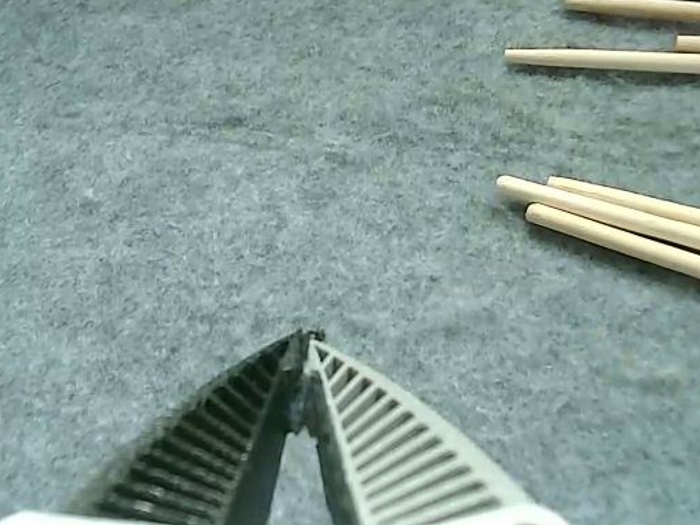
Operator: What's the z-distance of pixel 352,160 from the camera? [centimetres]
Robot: Approximately 20.1 centimetres.
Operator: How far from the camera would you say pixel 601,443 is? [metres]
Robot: Approximately 0.153 metres.
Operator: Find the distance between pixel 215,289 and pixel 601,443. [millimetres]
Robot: Approximately 115 millimetres.
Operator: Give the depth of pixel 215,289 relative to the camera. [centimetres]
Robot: Approximately 19.2 centimetres.
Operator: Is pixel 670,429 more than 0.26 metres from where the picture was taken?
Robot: No.
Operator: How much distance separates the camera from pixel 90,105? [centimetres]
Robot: Approximately 23.7 centimetres.
